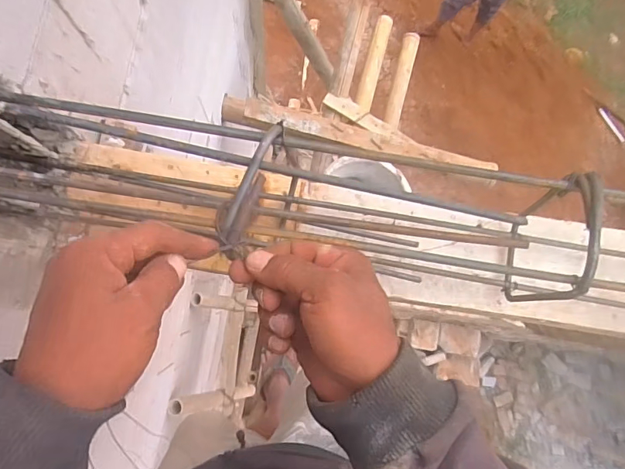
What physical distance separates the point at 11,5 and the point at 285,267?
0.984ft

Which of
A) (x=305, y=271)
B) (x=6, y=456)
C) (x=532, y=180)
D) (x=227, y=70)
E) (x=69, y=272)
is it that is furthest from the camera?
(x=227, y=70)

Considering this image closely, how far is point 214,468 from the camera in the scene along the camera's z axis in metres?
0.416

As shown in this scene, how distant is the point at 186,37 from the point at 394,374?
2.492 feet

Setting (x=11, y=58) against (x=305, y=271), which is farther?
(x=11, y=58)

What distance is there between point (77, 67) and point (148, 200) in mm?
150

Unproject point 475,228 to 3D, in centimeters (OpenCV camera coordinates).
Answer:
(18.0, -0.6, 50.4)

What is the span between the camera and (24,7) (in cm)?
36.3

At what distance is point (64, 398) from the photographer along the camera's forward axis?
20.5cm

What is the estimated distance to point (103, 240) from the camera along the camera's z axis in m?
0.239

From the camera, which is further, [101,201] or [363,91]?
[363,91]

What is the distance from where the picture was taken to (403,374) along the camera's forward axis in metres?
0.246

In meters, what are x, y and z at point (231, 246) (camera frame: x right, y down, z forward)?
(-0.054, 0.008, 0.301)

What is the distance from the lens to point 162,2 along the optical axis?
2.134 ft

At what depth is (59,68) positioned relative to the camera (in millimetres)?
433

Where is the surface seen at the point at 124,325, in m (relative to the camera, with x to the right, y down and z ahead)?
(-0.091, 0.044, 0.219)

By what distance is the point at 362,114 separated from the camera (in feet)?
4.253

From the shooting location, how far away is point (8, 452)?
0.628 feet

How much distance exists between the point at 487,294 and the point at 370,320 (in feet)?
0.960

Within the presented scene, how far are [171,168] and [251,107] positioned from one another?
0.818 metres

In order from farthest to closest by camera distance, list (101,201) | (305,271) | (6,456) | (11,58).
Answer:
(101,201)
(11,58)
(305,271)
(6,456)

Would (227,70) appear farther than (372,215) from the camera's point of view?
Yes

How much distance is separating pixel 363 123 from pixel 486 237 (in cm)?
85.9
